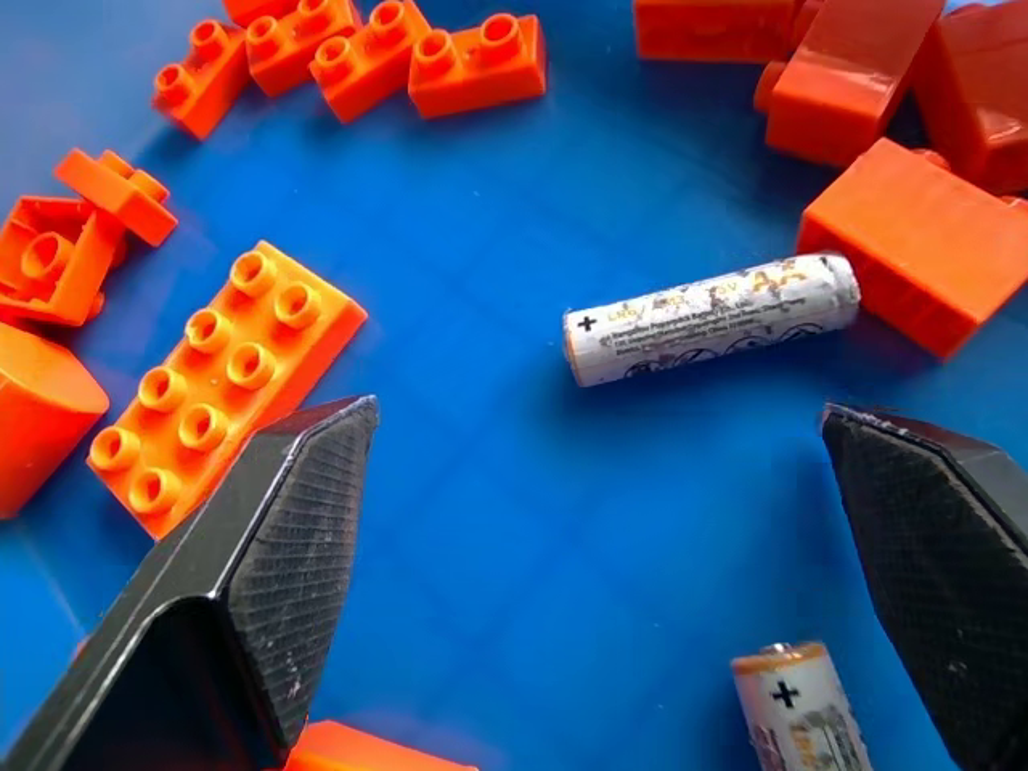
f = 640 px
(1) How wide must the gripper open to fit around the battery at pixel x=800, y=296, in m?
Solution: 0.013
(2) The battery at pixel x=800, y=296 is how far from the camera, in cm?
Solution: 10.0
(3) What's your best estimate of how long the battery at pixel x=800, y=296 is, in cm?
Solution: 4.7
